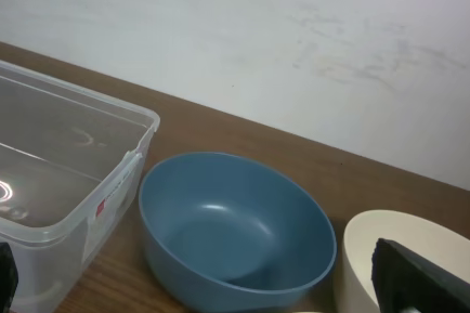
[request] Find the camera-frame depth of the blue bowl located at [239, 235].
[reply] about 0.359 m
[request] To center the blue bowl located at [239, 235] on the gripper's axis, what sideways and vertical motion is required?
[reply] 0.054 m right, 0.173 m down
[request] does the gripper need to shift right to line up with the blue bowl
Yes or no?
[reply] yes
